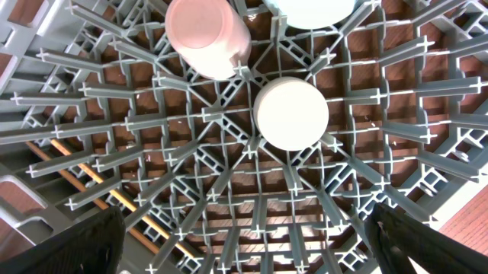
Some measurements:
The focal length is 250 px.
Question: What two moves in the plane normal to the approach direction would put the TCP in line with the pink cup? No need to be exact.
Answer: That's 26 mm to the left and 62 mm up.

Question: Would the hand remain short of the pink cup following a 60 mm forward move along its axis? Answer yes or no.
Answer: Yes.

